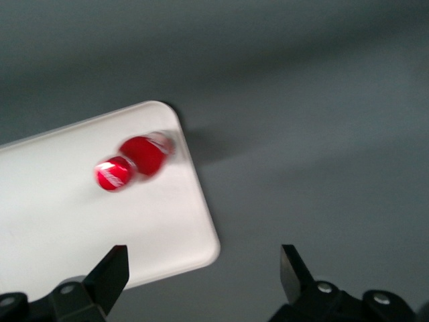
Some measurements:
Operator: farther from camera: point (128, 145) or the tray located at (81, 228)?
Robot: The tray located at (81, 228)
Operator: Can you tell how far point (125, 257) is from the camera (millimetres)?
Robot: 141 millimetres
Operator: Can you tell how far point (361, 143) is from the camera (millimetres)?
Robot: 394 millimetres
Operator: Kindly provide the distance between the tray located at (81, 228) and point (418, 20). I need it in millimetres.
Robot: 586 millimetres
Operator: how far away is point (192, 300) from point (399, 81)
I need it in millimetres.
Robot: 470 millimetres
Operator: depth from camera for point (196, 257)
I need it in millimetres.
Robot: 410 millimetres
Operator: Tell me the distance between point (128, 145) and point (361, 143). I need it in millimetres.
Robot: 336 millimetres
